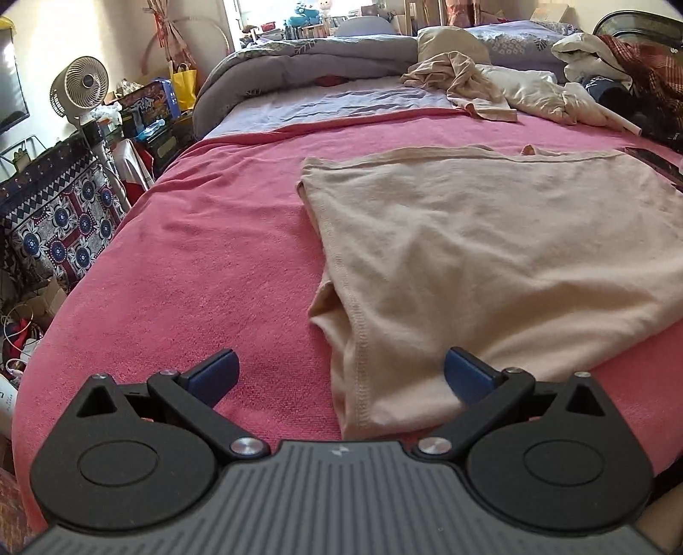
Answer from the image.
<question>Distance of the spot at pixel [256, 39] from the lens?
Options: 2.105 m | 4.506 m | 0.459 m | 0.983 m</question>
<answer>2.105 m</answer>
<question>what's the gap in depth from the spot at pixel [313, 365] to the spot at pixel [437, 84]
Options: 0.368 m | 0.792 m | 0.540 m | 0.251 m</question>
<answer>0.540 m</answer>
<question>Looking at this photo, what's the depth of the spot at pixel [271, 33]?
Options: 9.448 m | 19.905 m | 4.485 m | 2.129 m</question>
<answer>2.129 m</answer>
<question>From the camera, how far is the spot at pixel [354, 240]?
Options: 0.193 m | 0.102 m</question>
<answer>0.193 m</answer>
